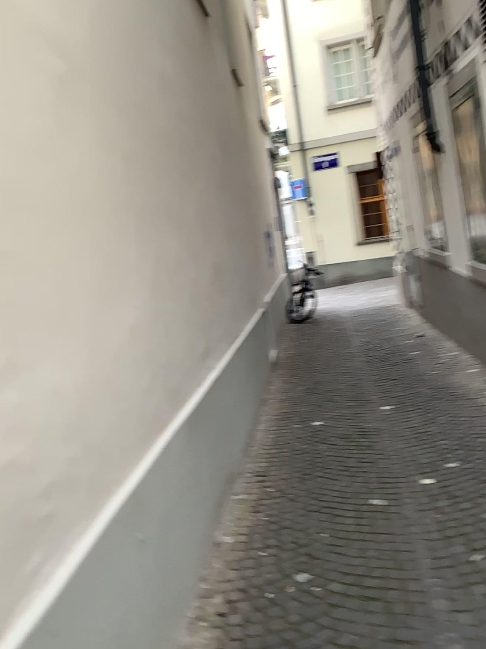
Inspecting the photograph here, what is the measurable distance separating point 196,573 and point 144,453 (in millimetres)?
777

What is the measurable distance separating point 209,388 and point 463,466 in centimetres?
157

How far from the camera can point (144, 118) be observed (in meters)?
3.20

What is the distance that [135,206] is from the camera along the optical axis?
9.52ft

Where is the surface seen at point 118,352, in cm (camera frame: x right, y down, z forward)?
(-45, 10, 251)

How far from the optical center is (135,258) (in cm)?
283

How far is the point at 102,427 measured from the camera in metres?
2.27

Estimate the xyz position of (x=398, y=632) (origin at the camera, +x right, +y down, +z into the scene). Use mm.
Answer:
(570, 1127, 2609)

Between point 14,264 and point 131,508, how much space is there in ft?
3.30

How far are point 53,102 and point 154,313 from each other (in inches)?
46.1

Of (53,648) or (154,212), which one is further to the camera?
(154,212)

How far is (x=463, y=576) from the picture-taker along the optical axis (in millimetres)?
2930

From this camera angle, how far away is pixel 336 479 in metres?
4.22

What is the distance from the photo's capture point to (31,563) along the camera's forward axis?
167cm

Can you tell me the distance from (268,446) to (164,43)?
9.01ft

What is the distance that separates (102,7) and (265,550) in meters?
2.52

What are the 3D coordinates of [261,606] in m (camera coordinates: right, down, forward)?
(0.08, 1.14, 2.87)

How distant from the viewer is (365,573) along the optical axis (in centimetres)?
306

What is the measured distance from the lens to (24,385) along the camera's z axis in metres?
1.76
